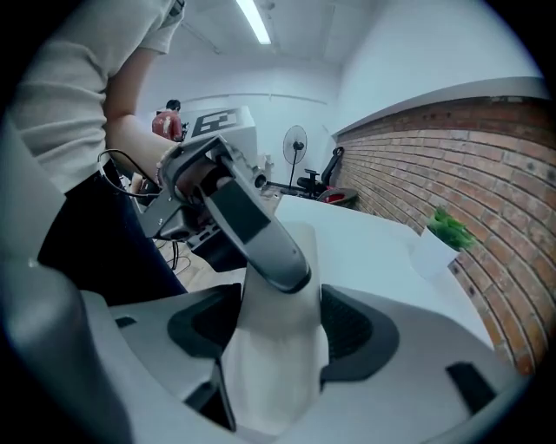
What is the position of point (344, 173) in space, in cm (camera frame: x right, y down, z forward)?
(97.9, -74.1, 181.4)

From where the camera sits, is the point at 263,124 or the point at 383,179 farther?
the point at 263,124

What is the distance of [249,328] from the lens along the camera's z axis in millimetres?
57

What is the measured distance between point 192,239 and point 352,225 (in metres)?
0.41

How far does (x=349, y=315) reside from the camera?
43 millimetres

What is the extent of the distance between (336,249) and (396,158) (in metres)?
1.02

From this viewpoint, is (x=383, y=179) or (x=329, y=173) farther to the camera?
(x=329, y=173)

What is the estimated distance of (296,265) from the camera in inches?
3.86

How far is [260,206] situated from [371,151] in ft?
5.09

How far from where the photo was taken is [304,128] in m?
2.55

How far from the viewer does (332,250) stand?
263 millimetres

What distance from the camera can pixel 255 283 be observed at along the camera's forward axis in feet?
0.24

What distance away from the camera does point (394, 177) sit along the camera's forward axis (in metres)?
0.75

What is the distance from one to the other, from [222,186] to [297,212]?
1.015 feet

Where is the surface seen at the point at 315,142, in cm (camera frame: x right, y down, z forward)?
(80.5, -178.0, 264.2)

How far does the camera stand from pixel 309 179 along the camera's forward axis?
89.65 inches

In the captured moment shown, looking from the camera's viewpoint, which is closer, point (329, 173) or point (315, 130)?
point (329, 173)
